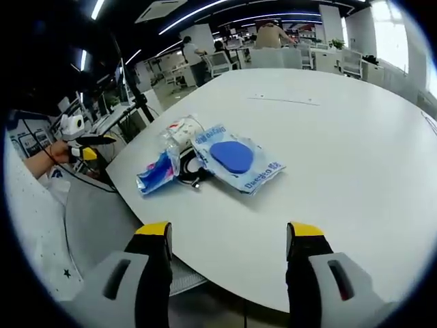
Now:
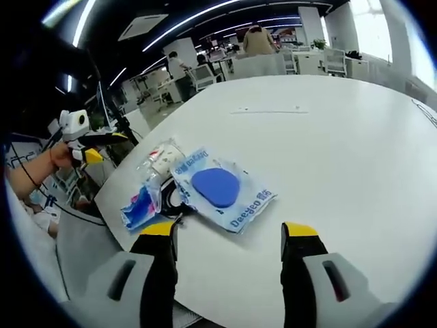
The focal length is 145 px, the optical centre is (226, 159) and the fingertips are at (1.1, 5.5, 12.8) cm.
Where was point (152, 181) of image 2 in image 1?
[172, 149]
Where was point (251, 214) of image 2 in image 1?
[263, 179]
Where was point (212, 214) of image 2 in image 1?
[227, 177]
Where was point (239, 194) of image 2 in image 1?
[252, 163]
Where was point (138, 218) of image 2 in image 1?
[154, 182]
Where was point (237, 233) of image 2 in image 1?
[250, 193]
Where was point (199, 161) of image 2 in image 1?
[218, 135]
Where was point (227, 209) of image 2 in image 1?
[241, 174]
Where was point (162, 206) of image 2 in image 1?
[180, 172]
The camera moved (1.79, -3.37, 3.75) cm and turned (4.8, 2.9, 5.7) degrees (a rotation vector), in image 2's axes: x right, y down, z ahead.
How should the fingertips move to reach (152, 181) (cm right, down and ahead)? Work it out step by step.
Same point in image 1: (172, 149)
Lens distortion: too large to triangulate
Depth ≈ 28.8 cm
Right of the camera ≈ -16.3 cm
Down from the camera ≈ 5.0 cm
From the fingertips = (right, down, depth) − fingertips = (-16.3, 5.0, 28.8) − (1.1, 5.5, 12.8) = (-17.4, -0.5, 16.0) cm
Between the fingers? no
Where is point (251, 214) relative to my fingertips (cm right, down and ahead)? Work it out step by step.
Same point in image 1: (263, 179)
Lens distortion: too large to triangulate
Depth ≈ 19.8 cm
Right of the camera ≈ 3.7 cm
Down from the camera ≈ 8.1 cm
From the fingertips = (right, down, depth) − fingertips = (3.7, 8.1, 19.8) − (1.1, 5.5, 12.8) = (2.6, 2.6, 7.0) cm
Between the fingers? no
